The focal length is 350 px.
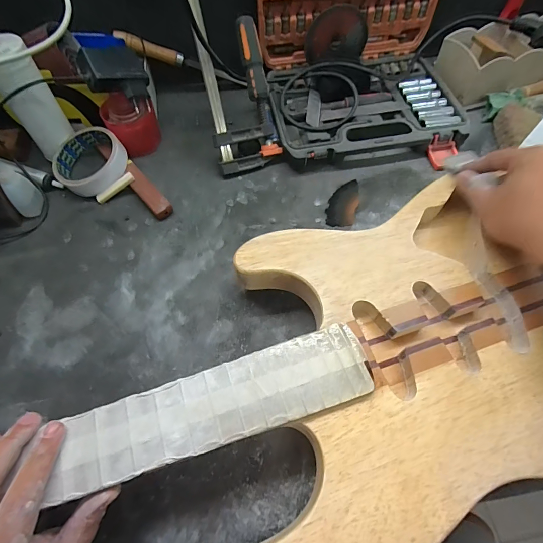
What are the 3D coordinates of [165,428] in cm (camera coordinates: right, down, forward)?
(-7.5, 11.0, 24.6)

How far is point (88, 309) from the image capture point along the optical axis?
365mm

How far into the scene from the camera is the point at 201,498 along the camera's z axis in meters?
0.282

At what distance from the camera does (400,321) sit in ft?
0.998

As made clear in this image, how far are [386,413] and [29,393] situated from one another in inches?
12.57

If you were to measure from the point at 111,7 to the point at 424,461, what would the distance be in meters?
0.604

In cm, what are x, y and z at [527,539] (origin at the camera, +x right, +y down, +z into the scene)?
(61.1, 64.0, 83.8)

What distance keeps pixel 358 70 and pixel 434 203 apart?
0.743ft

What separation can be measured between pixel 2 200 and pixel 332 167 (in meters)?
0.391

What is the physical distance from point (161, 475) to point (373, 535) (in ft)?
0.553

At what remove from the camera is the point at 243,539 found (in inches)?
10.62

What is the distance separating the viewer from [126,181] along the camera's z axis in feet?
1.415

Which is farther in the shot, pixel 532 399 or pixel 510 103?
pixel 510 103

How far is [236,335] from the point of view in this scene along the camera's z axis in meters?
0.353

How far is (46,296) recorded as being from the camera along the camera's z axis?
14.56 inches

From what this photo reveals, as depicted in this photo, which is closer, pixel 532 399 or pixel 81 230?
pixel 532 399

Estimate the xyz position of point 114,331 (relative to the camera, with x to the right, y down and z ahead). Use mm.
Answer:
(-158, 60, 354)

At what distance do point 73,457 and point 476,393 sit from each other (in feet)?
0.972

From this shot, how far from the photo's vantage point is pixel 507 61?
46.4 cm

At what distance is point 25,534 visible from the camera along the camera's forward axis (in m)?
0.208

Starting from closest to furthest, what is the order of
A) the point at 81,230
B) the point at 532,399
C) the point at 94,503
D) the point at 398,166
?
1. the point at 94,503
2. the point at 532,399
3. the point at 81,230
4. the point at 398,166

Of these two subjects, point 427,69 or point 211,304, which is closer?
point 211,304

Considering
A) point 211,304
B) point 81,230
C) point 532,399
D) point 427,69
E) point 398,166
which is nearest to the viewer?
point 532,399
